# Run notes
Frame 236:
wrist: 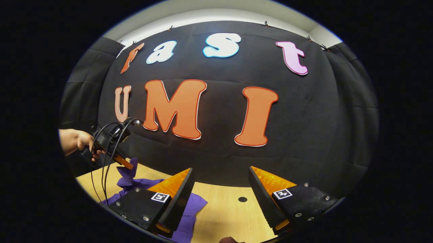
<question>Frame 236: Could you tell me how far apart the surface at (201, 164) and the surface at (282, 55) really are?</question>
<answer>913 millimetres.</answer>
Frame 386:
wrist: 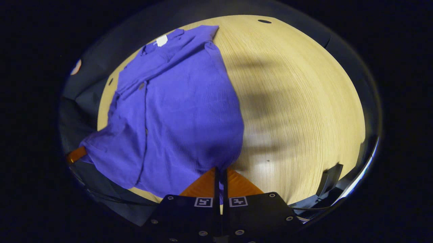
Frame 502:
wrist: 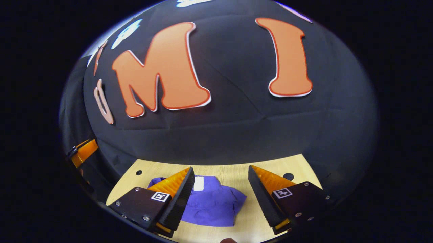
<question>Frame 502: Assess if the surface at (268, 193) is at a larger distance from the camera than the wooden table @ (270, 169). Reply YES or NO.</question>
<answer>NO.</answer>
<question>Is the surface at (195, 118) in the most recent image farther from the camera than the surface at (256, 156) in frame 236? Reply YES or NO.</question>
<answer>NO.</answer>
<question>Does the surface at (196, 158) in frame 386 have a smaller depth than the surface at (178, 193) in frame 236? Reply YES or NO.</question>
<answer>NO.</answer>
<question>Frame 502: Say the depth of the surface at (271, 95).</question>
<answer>330 millimetres.</answer>
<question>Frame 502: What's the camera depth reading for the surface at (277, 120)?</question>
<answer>384 millimetres.</answer>
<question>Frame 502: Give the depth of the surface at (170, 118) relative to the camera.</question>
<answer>408 millimetres.</answer>
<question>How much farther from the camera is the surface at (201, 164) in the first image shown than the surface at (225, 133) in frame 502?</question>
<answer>173 millimetres.</answer>
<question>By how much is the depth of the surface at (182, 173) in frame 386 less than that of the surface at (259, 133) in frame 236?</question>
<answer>368 millimetres.</answer>
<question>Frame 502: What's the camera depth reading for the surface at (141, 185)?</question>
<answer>410 millimetres.</answer>
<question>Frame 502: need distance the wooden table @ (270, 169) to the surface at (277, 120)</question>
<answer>284 millimetres.</answer>
